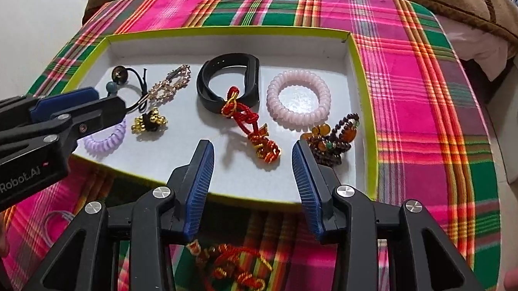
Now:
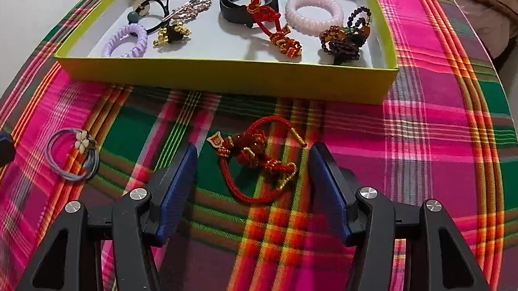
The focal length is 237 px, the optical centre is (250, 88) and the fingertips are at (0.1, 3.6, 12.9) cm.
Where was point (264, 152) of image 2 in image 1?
[237, 266]
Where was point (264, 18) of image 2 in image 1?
[240, 118]
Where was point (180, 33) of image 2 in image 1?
[156, 123]
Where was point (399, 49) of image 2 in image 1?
[387, 140]
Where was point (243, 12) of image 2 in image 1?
[219, 110]
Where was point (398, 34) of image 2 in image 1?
[390, 117]
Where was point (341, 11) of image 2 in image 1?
[329, 96]
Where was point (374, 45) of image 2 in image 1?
[360, 146]
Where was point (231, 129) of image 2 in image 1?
[208, 239]
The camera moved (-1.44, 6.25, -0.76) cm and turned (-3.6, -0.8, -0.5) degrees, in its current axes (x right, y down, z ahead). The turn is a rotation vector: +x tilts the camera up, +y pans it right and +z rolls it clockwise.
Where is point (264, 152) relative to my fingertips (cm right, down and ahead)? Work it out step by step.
Same point in image 1: (237, 266)
Lens distortion: too large to triangulate
Depth by eye ≈ 12.3 cm
Right of the camera = (x - centre x) × depth / focal length = (264 - 250) × 12.3 / 237 = 0.7 cm
Down from the camera = (y - centre y) × depth / focal length = (152 - 88) × 12.3 / 237 = 3.3 cm
Offset = (right, down, depth) - fingertips = (0.7, 3.3, 12.3) - (0.1, 3.6, 12.9) = (0.6, -0.3, -0.6) cm
Would closing now pinch that exact spot? yes
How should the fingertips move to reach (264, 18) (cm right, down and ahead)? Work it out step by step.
Same point in image 1: (240, 118)
Lens distortion: small
Corrected for the turn = (240, 118) rotated by (3.6, 0.8, 0.5) degrees = (243, 103)
Shift in y = 103 - 18 = 85 px
Pixels from centre = 103 - 88 = 15 px
Depth = (focal length × move down - pixels from centre × move ahead) / shift = (237 × 6.25 - 15 × (-0.76)) / 85 = (1481.25 - (-11.4)) / 85 = 1492.65 / 85 = 17.6 cm
Right of the camera = (x - centre x) × depth / focal length = (264 - 250) × 17.6 / 237 = 1.0 cm
Down from the camera = (y - centre y) × depth / focal length = (18 - 88) × 17.6 / 237 = -5.2 cm
Offset = (right, down, depth) - fingertips = (1.0, -5.2, 17.6) - (0.1, 3.6, 12.9) = (0.9, -8.8, 4.7) cm
Would closing now pinch that exact spot? no
